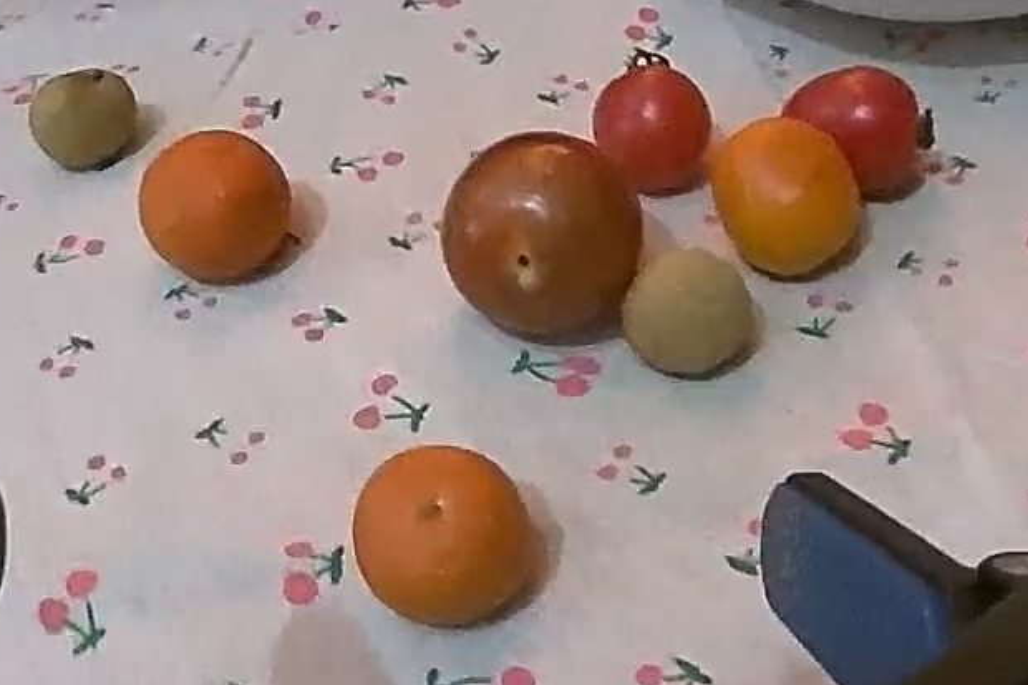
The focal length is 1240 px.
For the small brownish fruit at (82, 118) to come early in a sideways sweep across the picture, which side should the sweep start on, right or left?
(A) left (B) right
(A)
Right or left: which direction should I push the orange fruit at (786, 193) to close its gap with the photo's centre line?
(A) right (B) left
(B)
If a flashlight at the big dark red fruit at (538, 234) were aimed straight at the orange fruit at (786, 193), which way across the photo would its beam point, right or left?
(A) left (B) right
(B)
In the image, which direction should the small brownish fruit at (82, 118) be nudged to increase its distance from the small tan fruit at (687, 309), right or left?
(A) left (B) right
(A)
